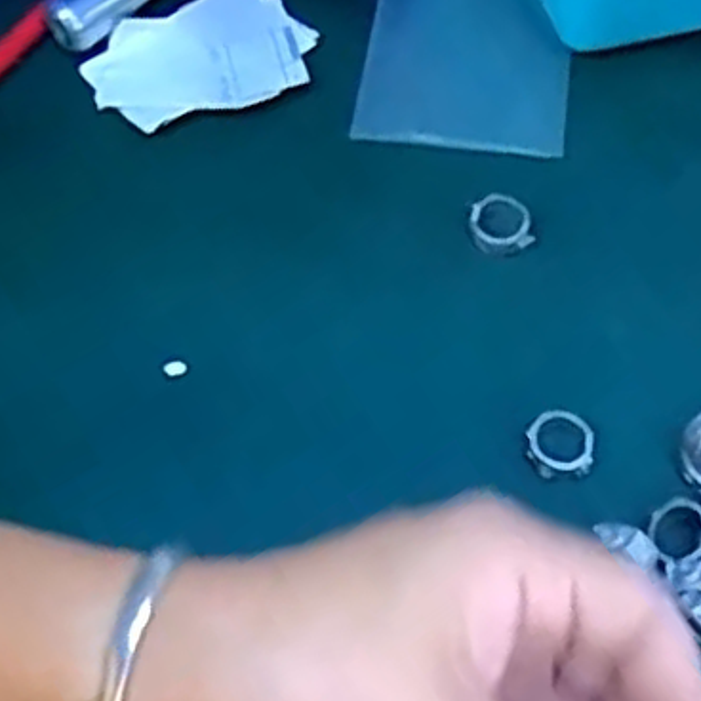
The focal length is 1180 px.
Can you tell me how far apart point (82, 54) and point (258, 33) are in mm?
68

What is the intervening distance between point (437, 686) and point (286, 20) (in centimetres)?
31.6

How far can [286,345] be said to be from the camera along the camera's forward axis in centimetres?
40.4

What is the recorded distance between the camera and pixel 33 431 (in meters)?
0.41

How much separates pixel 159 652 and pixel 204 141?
254 millimetres

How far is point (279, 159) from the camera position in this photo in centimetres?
44.2

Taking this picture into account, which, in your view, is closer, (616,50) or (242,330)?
(242,330)

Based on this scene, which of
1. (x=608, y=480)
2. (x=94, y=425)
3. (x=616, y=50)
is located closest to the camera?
(x=608, y=480)

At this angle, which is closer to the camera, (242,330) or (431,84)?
(242,330)

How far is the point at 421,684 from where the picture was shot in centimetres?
22.2

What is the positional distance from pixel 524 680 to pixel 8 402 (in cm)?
22.6

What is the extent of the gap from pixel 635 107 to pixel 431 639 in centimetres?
27.4

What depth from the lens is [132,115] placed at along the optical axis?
0.45 metres

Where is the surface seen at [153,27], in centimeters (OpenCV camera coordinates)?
(-7.8, -12.9, 47.5)

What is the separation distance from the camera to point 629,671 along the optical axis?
242 mm

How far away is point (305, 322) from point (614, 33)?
0.16 metres

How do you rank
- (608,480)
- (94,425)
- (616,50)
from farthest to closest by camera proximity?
(616,50), (94,425), (608,480)

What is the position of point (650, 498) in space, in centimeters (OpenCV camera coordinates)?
(9.3, 4.6, 36.2)

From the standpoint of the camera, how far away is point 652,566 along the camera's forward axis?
0.34 meters

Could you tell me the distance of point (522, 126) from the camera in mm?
437

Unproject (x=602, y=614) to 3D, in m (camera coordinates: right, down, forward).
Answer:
(0.052, 0.054, 0.240)

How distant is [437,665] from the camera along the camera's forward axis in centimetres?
22.4
